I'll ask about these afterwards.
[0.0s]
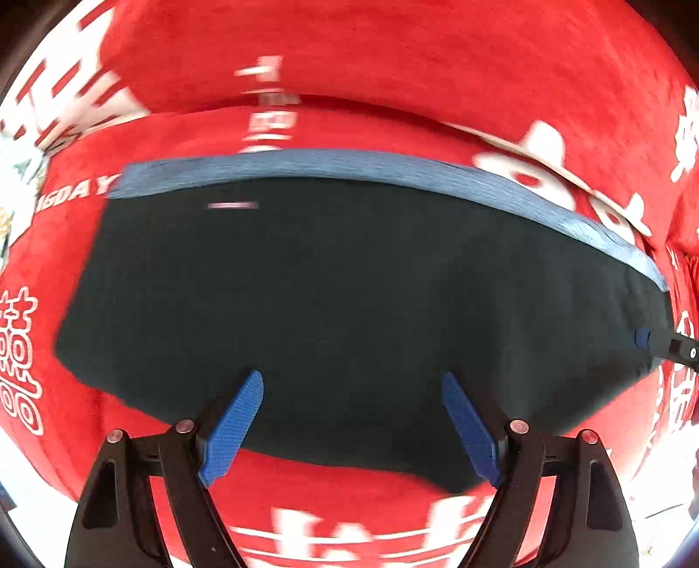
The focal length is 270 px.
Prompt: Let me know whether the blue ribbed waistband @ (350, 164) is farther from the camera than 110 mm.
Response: yes

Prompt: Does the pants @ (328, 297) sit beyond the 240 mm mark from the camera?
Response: no

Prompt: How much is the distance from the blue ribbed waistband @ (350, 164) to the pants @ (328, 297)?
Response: 95 mm

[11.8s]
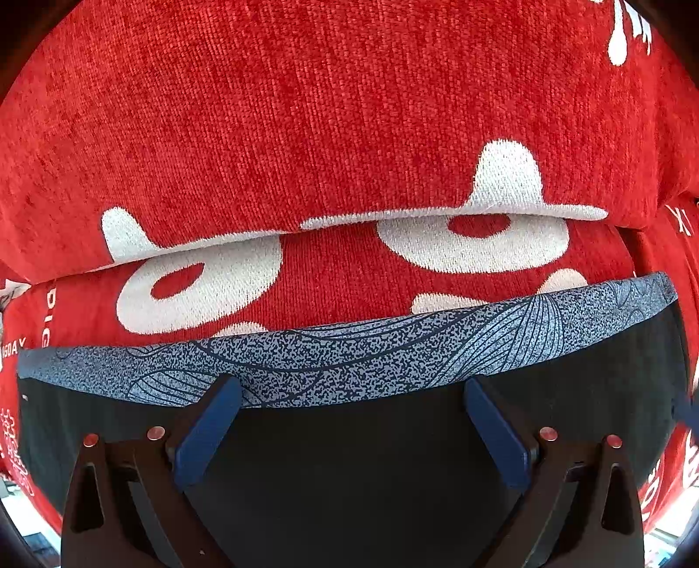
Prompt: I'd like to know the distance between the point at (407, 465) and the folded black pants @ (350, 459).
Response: 26 mm

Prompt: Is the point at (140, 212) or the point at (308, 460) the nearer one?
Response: the point at (140, 212)

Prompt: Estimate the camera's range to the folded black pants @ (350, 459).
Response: 106 mm

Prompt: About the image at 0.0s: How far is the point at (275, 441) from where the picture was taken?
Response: 143 mm

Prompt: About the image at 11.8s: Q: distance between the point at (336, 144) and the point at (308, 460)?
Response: 128 mm

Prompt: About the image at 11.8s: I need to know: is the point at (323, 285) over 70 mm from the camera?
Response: yes

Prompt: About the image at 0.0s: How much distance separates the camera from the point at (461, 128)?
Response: 207 mm

